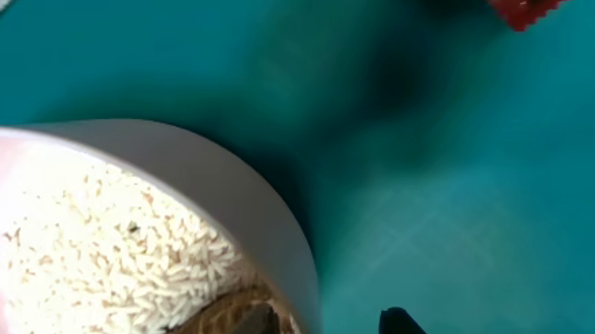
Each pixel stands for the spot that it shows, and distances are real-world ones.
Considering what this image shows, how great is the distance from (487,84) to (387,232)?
0.050 meters

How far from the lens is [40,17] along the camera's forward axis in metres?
0.126

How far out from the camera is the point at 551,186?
0.114 m

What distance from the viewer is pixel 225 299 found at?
0.412 feet

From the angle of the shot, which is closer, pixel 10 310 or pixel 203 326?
pixel 203 326

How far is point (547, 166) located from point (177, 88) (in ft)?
0.335

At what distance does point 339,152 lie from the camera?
12.3 cm

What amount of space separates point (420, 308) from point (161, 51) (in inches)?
4.22

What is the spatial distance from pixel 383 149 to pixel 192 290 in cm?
6.6

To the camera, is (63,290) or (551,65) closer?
(551,65)

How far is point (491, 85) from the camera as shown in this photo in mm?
108

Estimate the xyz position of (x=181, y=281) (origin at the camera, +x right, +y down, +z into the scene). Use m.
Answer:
(-0.032, 0.032, 0.127)

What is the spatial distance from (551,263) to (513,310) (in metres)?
0.019

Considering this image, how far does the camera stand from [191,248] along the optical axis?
0.127 m

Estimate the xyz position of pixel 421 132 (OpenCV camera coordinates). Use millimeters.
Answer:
(33, -9, 116)

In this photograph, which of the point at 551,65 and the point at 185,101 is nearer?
the point at 551,65

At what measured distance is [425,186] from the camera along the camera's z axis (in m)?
0.122

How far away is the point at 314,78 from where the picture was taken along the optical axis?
117mm

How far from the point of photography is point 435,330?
13.8 cm

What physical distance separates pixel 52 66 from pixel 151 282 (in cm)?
6.7

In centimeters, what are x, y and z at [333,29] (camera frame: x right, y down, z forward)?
(0.9, -3.5, 11.1)
